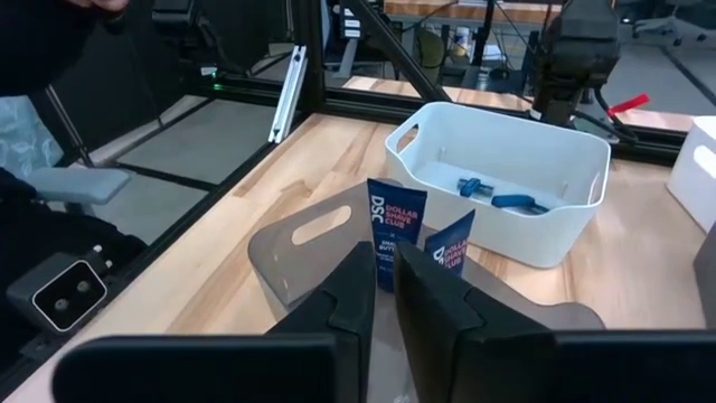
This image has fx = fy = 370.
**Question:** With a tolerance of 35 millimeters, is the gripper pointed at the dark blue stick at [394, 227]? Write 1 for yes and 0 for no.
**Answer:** 0

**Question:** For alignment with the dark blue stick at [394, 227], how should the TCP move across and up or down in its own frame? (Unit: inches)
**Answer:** It's 0.7 inches right and 2.4 inches down in the gripper's frame.

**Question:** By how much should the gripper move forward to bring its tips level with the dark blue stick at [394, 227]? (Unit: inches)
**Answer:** 6.1 inches more.

